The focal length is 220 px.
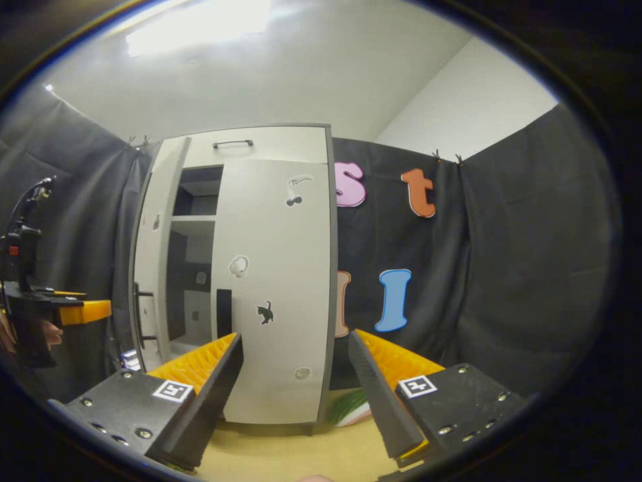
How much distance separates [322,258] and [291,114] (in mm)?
2095

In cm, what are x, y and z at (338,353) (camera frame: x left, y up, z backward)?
(-9.0, -53.6, -78.9)

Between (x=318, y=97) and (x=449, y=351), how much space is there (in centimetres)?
245.0

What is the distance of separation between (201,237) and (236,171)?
356 mm

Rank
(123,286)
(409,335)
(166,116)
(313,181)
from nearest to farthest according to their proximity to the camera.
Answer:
(313,181)
(123,286)
(409,335)
(166,116)

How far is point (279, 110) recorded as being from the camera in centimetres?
176.5

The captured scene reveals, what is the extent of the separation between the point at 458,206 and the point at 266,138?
1004mm

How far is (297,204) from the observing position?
1.570ft

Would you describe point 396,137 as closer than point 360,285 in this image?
No

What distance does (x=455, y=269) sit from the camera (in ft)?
3.011

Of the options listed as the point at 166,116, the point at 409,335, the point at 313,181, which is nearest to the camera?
the point at 313,181

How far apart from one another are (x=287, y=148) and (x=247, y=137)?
0.412ft

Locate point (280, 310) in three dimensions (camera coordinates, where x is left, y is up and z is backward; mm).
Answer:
(83, -168, -428)

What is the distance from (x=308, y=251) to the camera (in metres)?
0.462

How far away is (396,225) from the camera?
90.6cm

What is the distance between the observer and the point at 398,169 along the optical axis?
0.961 meters

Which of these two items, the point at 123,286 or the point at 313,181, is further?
the point at 123,286

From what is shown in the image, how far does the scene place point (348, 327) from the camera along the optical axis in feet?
2.678

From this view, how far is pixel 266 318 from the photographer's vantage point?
419mm

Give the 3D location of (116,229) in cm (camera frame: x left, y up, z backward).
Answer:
(92.6, 7.1, -64.1)

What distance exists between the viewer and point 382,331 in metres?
0.842

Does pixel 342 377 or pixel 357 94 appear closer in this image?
pixel 342 377

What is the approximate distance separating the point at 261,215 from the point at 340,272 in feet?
1.564
